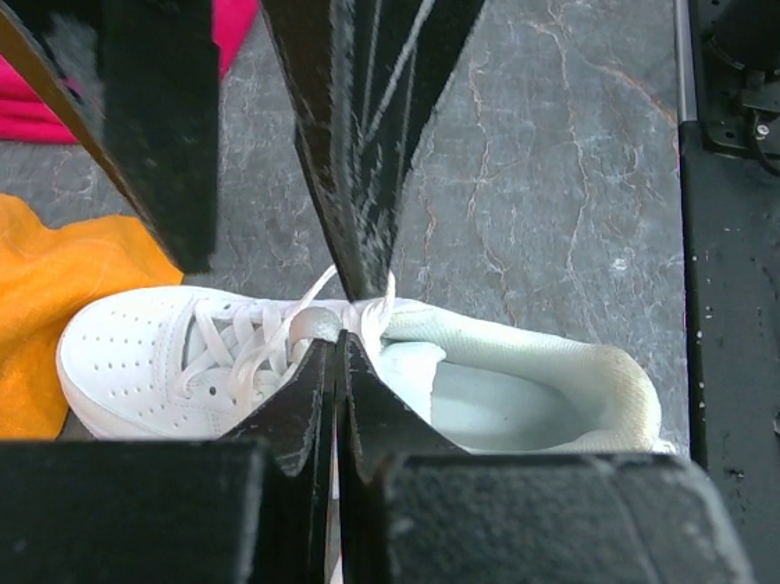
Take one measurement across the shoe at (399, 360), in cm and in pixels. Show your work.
Real size ≈ 26.6 cm
Edges: (59, 346), (642, 370)
Size in the image = √((642 − 59)² + (370 − 346)²) = 583 px
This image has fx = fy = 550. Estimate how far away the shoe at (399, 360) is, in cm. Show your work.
Depth = focal length × real size / size in the image = 550 × 26.6 / 583 = 25.1 cm
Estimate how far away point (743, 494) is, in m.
0.292
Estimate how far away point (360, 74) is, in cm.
9.8
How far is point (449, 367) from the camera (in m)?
0.281
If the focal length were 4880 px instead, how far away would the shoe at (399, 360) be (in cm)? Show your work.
Depth = focal length × real size / size in the image = 4880 × 26.6 / 583 = 222.7 cm
